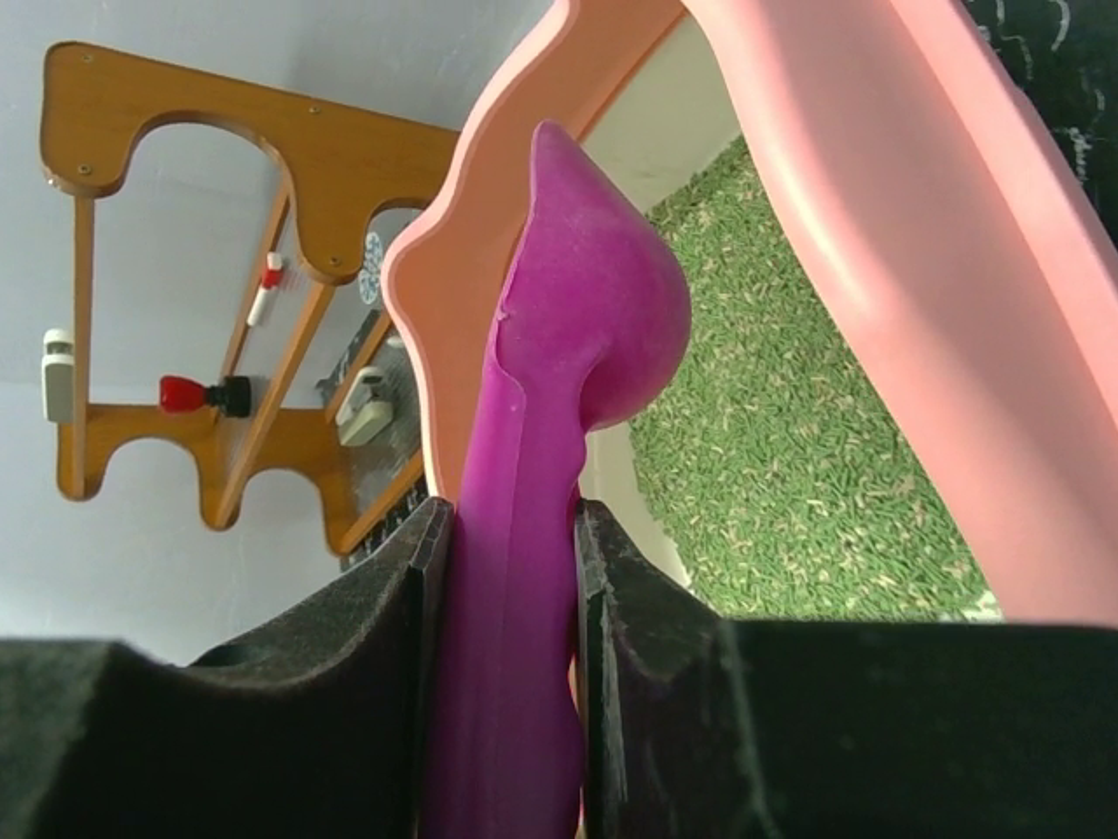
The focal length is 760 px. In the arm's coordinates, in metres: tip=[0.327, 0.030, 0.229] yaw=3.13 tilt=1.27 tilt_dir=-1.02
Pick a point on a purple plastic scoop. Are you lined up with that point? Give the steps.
Purple plastic scoop: at (591, 331)
Spot straight below the gripper: (1060, 498)
Offset right in the picture ≈ -0.004 m
Offset up in the picture ≈ 0.040 m
Picture right, in the arm's axes = (cos(yaw), sin(yaw)) = (cos(3.13), sin(3.13)) = (-1.000, 0.012)
Picture up, in the arm's axes = (-sin(yaw), cos(yaw)) = (-0.012, -1.000)
Move = offset right × picture right + offset up × picture up = -0.004 × (-1.000, 0.012) + 0.040 × (-0.012, -1.000) = (0.004, -0.040) m
Goal = tip + move = (0.327, 0.030) + (0.004, -0.040) = (0.331, -0.010) m
Length of the move = √(0.004² + (-0.040)²) = 0.040 m
Lined up (within 0.02 m)? 0.040 ≥ 0.02, so no
